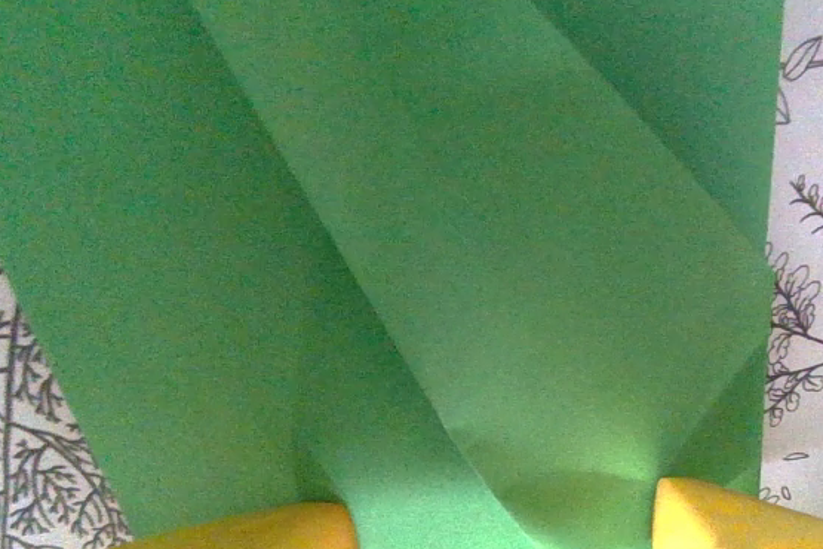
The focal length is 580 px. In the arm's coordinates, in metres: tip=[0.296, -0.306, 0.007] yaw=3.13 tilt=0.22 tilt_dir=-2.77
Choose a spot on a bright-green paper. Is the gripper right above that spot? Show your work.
Bright-green paper: at (567, 297)
Going straight down, the gripper lands at: (489, 510)
Gap right in the picture ≈ 0.011 m
Gap up in the picture ≈ 0.037 m
Picture right, in the arm's axes = (cos(yaw), sin(yaw)) = (cos(3.13), sin(3.13)) = (-1.000, 0.012)
Picture up, in the arm's axes = (-sin(yaw), cos(yaw)) = (-0.012, -1.000)
Move = gap right * picture right + gap up * picture up = 0.011 * (-1.000, 0.012) + 0.037 * (-0.012, -1.000) = (-0.011, -0.037) m
New position = tip + move = (0.296, -0.306) + (-0.011, -0.037) = (0.285, -0.343) m
Length of the move = sqrt((-0.011)^2 + (-0.037)^2) = 0.039 m
Lined up (within 0.02 m)? 0.039 >= 0.02, so no
